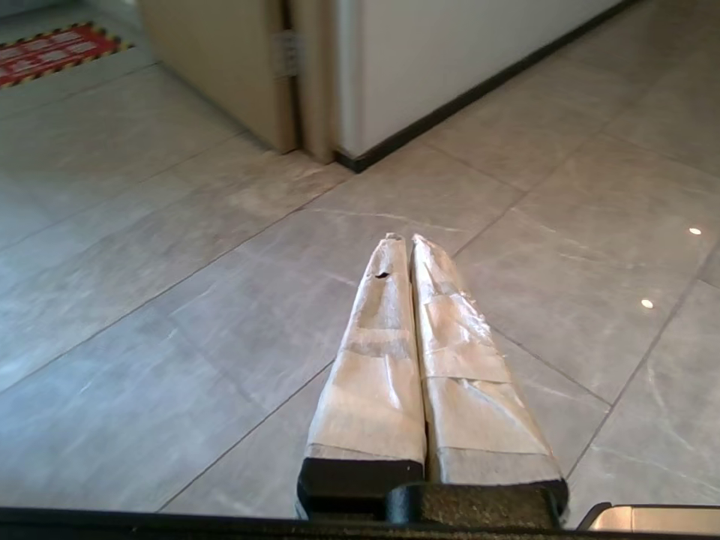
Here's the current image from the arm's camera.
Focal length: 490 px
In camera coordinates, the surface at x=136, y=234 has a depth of 1.13 metres.
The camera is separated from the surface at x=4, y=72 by 1.76 metres.
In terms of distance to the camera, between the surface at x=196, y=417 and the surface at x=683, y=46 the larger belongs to the surface at x=683, y=46.
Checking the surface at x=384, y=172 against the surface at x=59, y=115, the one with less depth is the surface at x=384, y=172.
